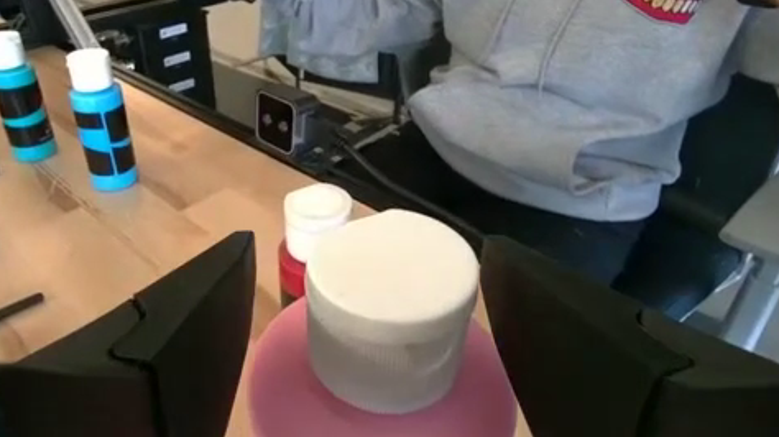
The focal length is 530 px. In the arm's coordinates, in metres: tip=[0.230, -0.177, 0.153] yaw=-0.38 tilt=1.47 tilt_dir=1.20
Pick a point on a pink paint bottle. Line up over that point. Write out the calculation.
Pink paint bottle: pixel (388, 352)
Going straight down, the gripper lands at: (372, 268)
Error right in the image ~ 0.001 m
Error up in the image ~ -0.026 m
Image right, in the arm's axes = (cos(yaw), sin(yaw)) = (cos(-0.38), sin(-0.38)) = (0.929, -0.371)
Image up, in the arm's axes = (-sin(yaw), cos(yaw)) = (0.371, 0.929)
Move = error right * image right + error up * image up = 0.001 * (0.929, -0.371) + (-0.026) * (0.371, 0.929) = (-0.009, -0.025) m
New position = tip + move = (0.230, -0.177) + (-0.009, -0.025) = (0.221, -0.202) m
Distance to move = sqrt((-0.009)**2 + (-0.025)**2) = 0.027 m
Already lined up (within 0.02 m)? 0.027 >= 0.02, so no
